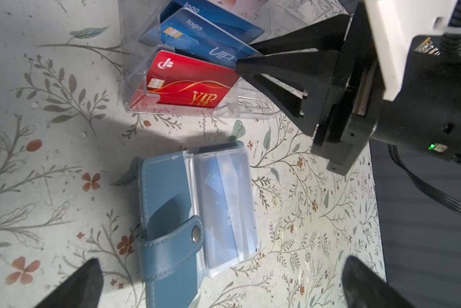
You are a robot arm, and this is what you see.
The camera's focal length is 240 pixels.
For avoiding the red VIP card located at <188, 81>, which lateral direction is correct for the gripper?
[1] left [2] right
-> 2
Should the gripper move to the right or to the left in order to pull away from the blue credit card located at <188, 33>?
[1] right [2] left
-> 1
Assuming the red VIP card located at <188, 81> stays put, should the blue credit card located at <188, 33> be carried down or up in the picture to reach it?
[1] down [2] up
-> 1
